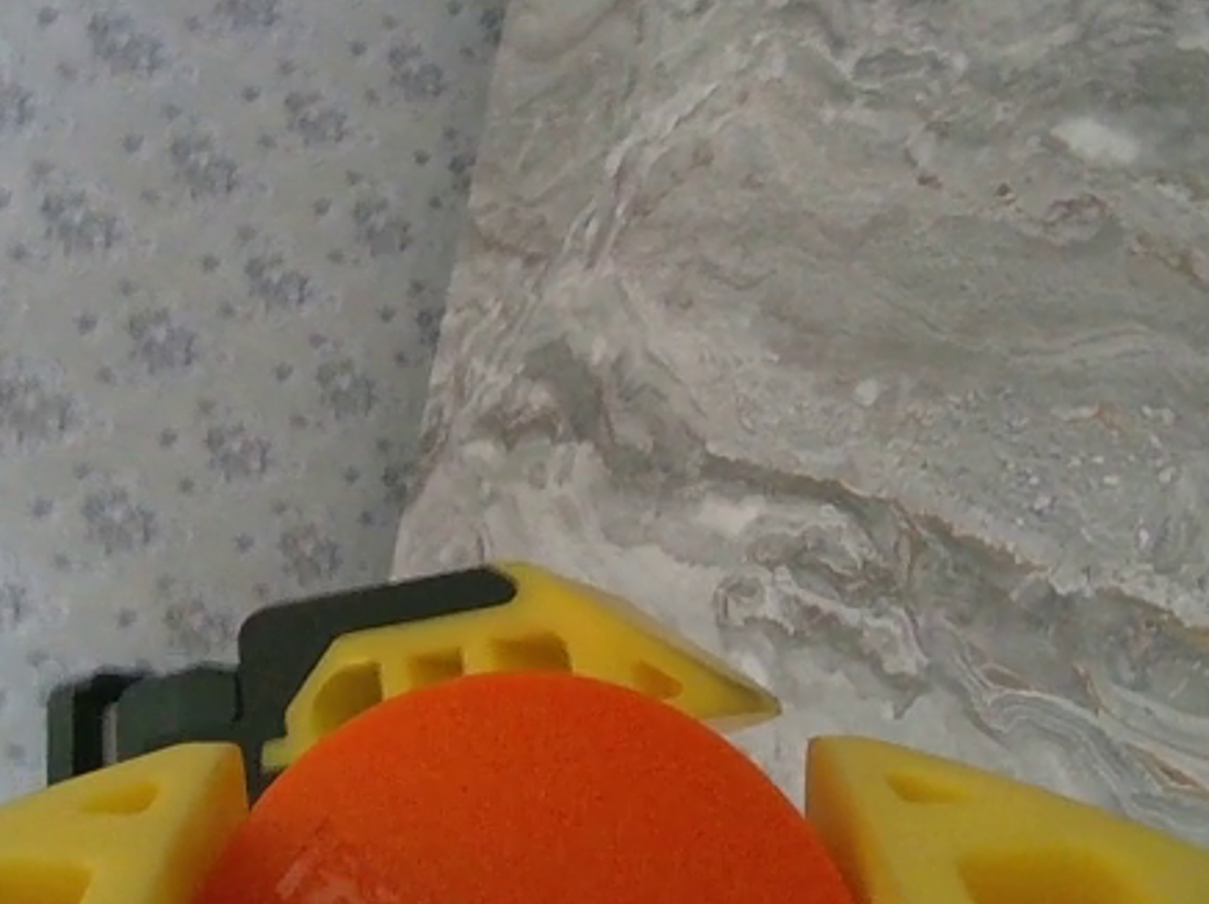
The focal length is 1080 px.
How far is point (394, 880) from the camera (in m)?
0.073
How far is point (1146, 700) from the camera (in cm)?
29.7
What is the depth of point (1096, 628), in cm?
31.3
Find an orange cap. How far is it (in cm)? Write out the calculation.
Location: (515, 858)
Opposite edges: (219, 862), (831, 862)
Apparent size = 831 - 219 = 612 px
Real size ≈ 4.2 cm
Depth = focal length × real size / apparent size = 1080 × 4.2 / 612 = 7.4 cm
